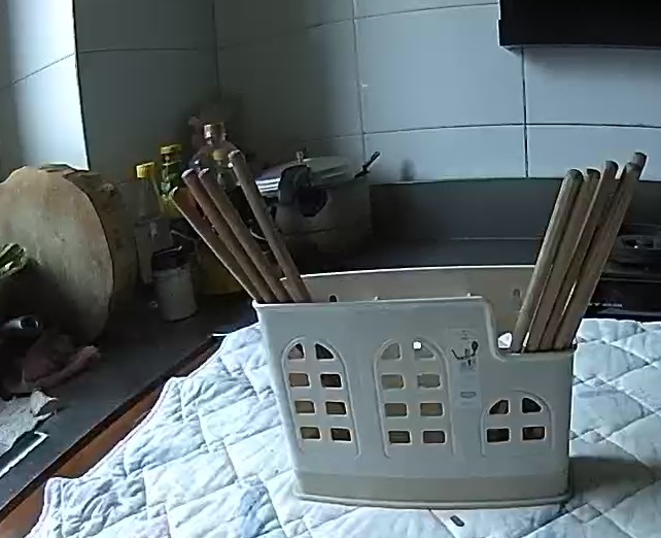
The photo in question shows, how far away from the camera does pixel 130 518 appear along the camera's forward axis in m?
0.44

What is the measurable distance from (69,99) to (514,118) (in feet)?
2.64

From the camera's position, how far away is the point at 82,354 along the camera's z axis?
86.4 centimetres

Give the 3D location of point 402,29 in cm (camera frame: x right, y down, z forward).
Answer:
(11.5, -48.6, 121.1)

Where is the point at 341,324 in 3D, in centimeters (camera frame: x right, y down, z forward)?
(0.6, 3.2, 37.0)

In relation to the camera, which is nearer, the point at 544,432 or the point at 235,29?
the point at 544,432

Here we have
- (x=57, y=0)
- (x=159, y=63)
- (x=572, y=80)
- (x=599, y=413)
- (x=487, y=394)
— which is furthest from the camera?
(x=159, y=63)

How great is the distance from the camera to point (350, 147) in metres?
1.31

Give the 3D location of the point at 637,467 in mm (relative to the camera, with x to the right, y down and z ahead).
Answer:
(212, 132, 386)

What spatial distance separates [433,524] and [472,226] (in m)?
0.91

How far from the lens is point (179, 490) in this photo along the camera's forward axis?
1.525 ft

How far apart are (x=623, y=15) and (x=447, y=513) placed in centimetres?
95.7

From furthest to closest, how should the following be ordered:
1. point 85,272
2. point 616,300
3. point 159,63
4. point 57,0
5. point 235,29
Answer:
point 235,29 → point 159,63 → point 57,0 → point 85,272 → point 616,300

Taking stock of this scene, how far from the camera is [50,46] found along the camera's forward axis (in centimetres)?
101.3

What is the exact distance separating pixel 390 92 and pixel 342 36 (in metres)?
0.16

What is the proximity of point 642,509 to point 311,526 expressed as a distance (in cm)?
21.7

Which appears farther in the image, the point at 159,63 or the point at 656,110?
the point at 159,63

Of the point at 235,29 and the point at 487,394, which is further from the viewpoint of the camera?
the point at 235,29

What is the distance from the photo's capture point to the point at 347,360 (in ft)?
1.24

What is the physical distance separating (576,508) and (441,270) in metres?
0.18

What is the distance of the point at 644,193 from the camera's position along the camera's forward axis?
1079mm

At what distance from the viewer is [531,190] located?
116.6 centimetres

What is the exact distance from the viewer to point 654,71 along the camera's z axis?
3.409 ft
